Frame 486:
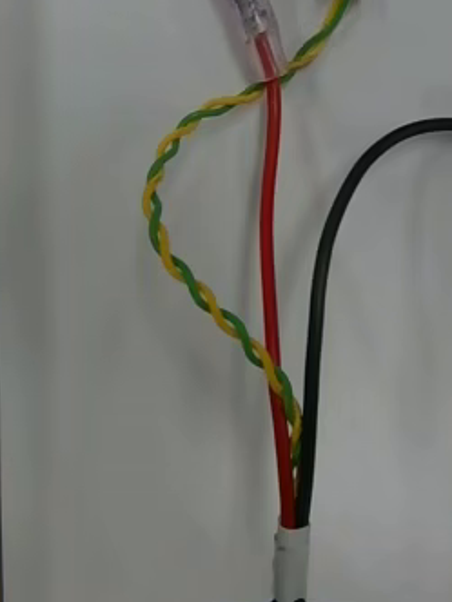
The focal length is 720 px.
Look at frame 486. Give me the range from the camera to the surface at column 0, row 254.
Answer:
Estimated at 12.1 centimetres.
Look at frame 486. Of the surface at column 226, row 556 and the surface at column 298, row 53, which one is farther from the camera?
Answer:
The surface at column 226, row 556 is the more distant one.
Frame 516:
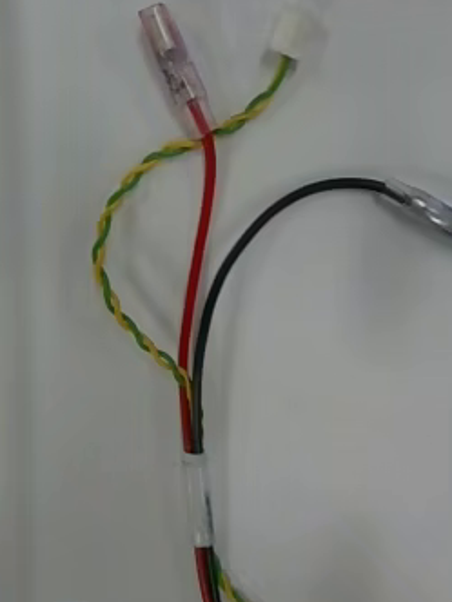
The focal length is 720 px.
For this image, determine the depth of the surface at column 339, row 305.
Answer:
About 13.7 centimetres from the camera.
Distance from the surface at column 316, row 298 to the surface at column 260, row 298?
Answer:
roughly 1.1 centimetres
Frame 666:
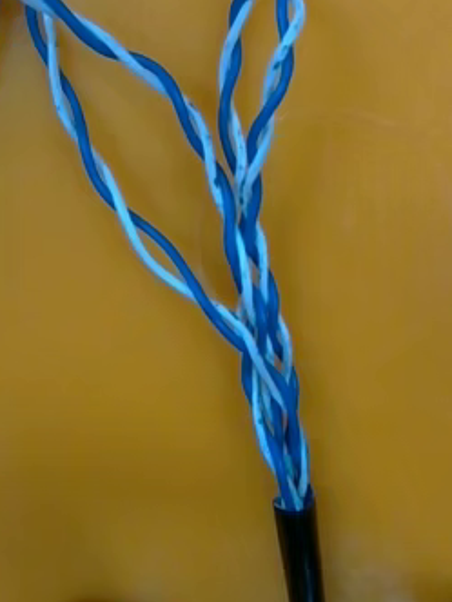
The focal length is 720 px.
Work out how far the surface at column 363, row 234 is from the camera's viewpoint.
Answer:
I'd estimate 8.6 centimetres.
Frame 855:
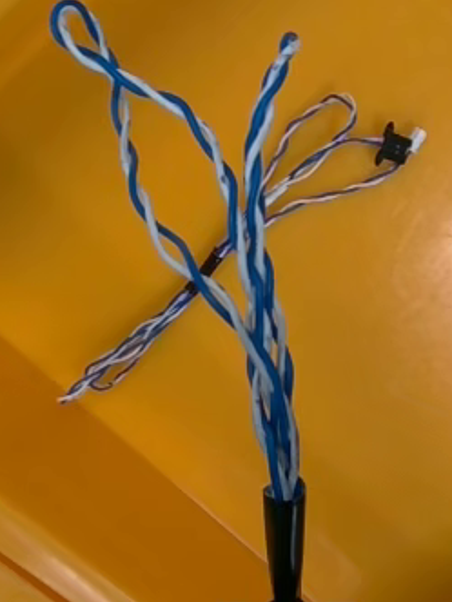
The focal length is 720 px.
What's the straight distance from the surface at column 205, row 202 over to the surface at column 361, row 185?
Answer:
Roughly 5.5 centimetres in a straight line.
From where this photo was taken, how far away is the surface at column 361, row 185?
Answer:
The depth is 24.6 centimetres.
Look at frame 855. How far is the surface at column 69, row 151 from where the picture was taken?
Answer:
About 24.2 centimetres from the camera.
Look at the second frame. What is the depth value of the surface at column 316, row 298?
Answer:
13.7 centimetres or so.
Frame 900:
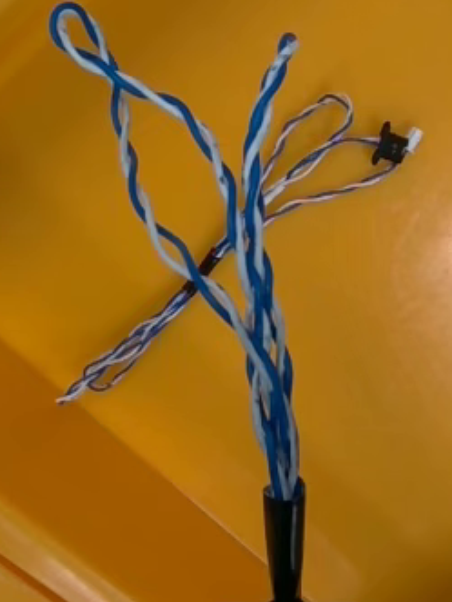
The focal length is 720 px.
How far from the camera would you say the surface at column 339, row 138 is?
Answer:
It's about 24.0 centimetres away.
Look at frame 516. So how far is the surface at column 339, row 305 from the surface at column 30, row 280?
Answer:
Best guess: 6.0 centimetres.
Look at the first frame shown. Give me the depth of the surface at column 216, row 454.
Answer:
Close to 12.9 centimetres.
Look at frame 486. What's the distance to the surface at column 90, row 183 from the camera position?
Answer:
Roughly 11.5 centimetres.
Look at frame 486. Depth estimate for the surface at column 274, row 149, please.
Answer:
Around 10.8 centimetres.
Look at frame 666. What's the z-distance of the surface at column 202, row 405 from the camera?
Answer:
Looks like 9.3 centimetres.
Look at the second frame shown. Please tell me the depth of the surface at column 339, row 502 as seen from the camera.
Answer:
Maybe 15.0 centimetres.
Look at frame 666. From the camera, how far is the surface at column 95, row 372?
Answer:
Roughly 9.3 centimetres.
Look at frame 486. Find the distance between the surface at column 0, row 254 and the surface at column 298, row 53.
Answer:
Best guess: 5.8 centimetres.
